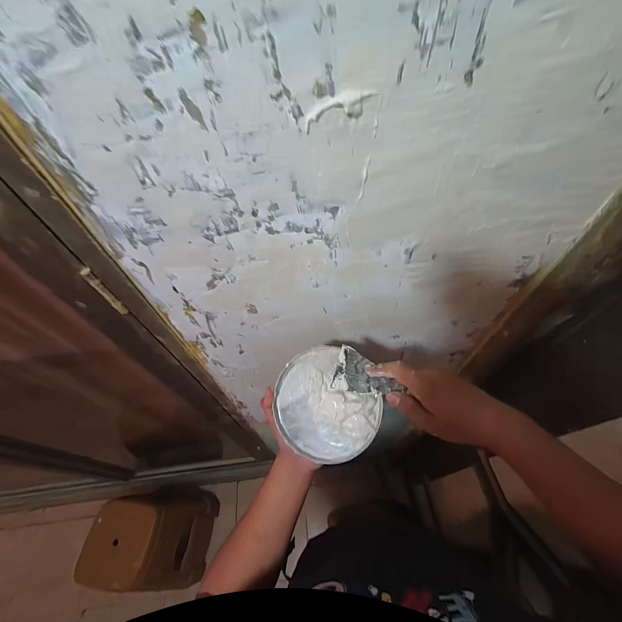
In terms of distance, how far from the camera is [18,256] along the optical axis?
316 millimetres

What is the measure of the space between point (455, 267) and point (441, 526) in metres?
1.17

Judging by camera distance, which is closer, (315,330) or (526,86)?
(526,86)

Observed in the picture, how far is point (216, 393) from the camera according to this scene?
2.235 feet

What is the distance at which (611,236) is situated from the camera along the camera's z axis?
33.3cm

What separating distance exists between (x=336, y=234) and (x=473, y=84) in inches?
6.76

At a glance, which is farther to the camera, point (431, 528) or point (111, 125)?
point (431, 528)

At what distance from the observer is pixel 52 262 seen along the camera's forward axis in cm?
33.3

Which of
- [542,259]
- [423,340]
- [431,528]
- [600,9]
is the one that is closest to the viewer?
[600,9]

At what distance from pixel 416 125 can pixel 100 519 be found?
64.16 inches

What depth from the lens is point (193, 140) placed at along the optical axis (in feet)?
0.78

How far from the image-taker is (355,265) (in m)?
0.38

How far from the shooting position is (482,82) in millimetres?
225

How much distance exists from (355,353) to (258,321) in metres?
0.17

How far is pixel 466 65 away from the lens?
216 millimetres

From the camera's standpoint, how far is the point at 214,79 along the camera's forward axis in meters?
0.21

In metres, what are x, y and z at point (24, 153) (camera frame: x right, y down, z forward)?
(-0.233, -0.128, 0.230)

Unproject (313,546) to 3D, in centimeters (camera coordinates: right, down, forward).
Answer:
(0.6, 48.4, 58.2)

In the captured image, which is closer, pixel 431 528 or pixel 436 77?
pixel 436 77

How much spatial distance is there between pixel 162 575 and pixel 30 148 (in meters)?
1.48

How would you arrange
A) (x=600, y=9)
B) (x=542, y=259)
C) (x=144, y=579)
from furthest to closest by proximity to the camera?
(x=144, y=579) > (x=542, y=259) > (x=600, y=9)

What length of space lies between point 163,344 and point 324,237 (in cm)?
33.4

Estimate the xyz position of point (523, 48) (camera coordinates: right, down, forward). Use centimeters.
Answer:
(15.8, -19.5, 21.0)
